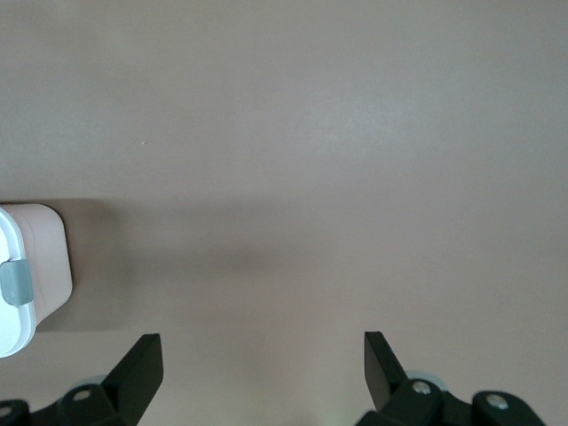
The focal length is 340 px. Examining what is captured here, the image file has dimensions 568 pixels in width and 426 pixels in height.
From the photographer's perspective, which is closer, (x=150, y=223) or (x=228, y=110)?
(x=228, y=110)

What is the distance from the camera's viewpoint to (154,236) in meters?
0.62

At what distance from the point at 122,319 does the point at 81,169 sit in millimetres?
290

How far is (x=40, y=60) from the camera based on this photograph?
0.58 metres

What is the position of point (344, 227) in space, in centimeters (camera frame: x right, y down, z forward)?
(10.3, 2.3, 60.7)

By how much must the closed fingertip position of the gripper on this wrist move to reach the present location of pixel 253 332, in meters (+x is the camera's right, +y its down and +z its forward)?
(-0.051, 0.163, 0.483)

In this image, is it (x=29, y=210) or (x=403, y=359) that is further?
(x=403, y=359)

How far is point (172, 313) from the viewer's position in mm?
646

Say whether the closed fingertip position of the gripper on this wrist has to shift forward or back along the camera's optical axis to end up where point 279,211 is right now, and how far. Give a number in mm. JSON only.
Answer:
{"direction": "forward", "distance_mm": 443}

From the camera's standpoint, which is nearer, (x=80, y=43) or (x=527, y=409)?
(x=527, y=409)

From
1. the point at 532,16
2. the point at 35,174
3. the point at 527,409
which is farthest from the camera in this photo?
the point at 35,174

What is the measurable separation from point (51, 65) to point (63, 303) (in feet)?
1.37

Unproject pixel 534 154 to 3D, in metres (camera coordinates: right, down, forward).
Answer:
(0.419, -0.101, 0.574)

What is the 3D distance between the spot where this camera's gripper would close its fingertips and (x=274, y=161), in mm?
454

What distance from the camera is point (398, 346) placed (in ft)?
2.10

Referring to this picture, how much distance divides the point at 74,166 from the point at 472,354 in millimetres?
805

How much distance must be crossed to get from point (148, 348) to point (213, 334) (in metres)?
0.55

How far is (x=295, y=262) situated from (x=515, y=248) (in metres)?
0.39

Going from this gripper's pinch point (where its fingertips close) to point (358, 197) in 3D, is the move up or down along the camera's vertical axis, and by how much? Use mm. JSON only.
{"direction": "up", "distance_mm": 89}

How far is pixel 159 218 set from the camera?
0.62m

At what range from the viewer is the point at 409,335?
636 mm

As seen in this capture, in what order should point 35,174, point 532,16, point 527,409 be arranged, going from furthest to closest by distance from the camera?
point 35,174, point 532,16, point 527,409

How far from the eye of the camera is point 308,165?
59.1cm

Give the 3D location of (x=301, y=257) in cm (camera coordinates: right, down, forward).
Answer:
(2.7, 7.8, 61.9)

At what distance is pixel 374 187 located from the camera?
59.3 centimetres

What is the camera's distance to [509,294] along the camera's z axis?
0.61m

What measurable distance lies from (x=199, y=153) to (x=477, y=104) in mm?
475
